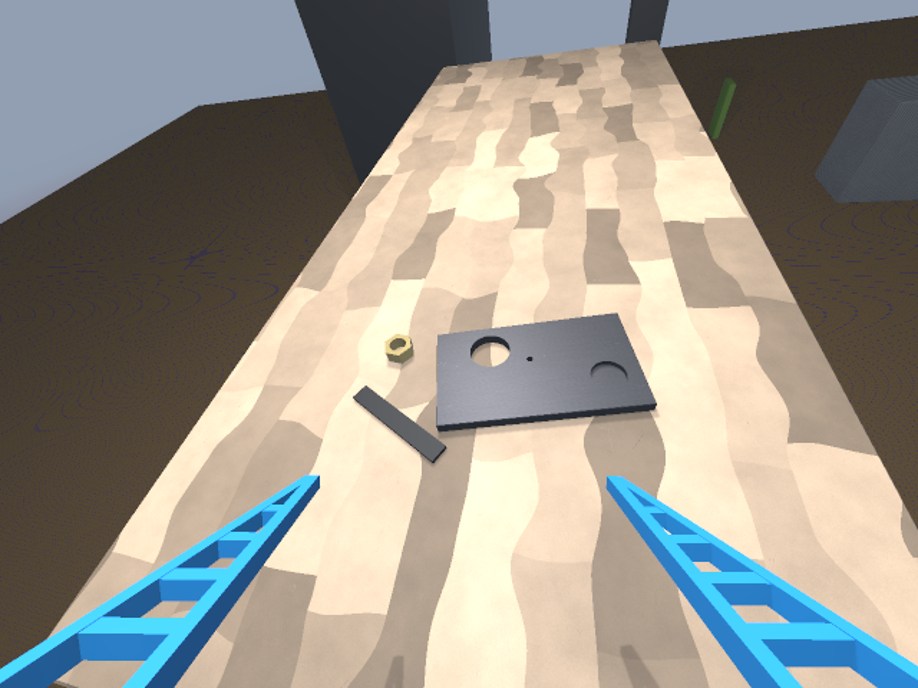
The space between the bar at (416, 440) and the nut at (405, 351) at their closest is 4 cm.
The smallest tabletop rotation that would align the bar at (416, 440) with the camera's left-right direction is 41°.
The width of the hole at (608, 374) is 3 cm.
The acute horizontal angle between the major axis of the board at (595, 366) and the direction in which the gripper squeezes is 2°.
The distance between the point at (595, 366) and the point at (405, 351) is 18 cm.
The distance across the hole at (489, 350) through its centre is 4 cm.
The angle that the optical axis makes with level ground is 48°.
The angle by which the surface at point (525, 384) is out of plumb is 90°.
